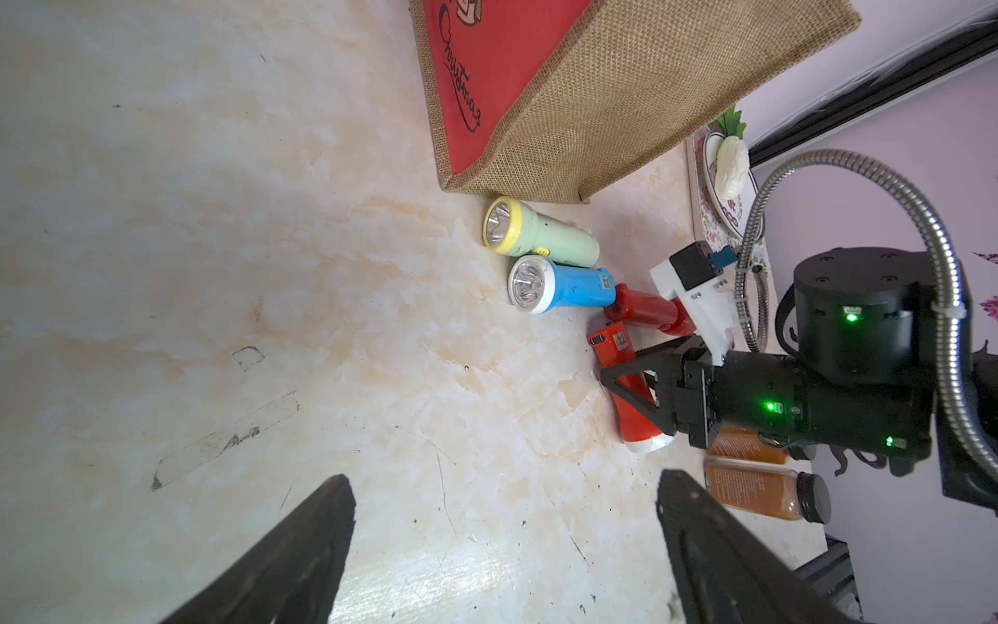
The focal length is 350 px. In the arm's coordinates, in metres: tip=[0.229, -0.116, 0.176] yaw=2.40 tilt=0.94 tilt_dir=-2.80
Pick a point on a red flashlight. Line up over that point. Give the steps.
Red flashlight: at (642, 308)
Where the gripper would land: (365, 456)
Error right in the image ≈ 0.260 m
Error up in the image ≈ 0.128 m
Image right, in the arm's axes = (cos(yaw), sin(yaw)) = (cos(2.40), sin(2.40)) = (-0.737, 0.675)
Image up, in the arm's axes = (-sin(yaw), cos(yaw)) = (-0.675, -0.737)
Move = error right × image right + error up × image up = 0.260 × (-0.737, 0.675) + 0.128 × (-0.675, -0.737) = (-0.278, 0.081) m
New position = tip + move = (0.229, -0.116) + (-0.278, 0.081) = (-0.049, -0.035) m
Distance to move = √((-0.278)² + 0.081²) = 0.290 m
Lined up before the move (within 0.02 m)? 0.290 ≥ 0.02, so no
